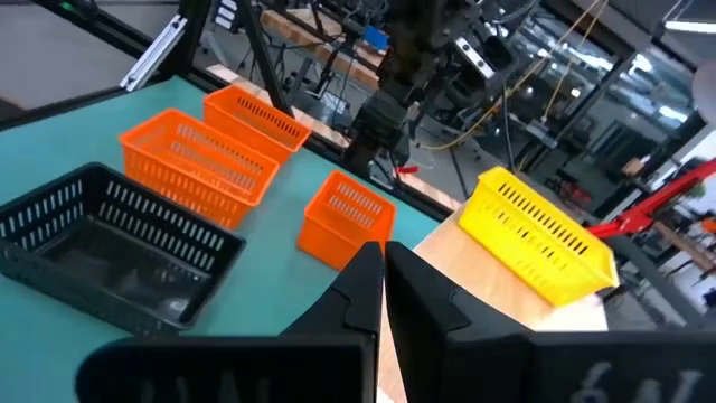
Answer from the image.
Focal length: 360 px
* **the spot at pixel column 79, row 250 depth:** 30.7 cm
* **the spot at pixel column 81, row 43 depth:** 229.9 cm
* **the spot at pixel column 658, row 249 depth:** 322.8 cm
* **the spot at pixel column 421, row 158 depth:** 370.7 cm
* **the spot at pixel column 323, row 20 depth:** 181.8 cm
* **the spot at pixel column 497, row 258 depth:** 36.5 cm
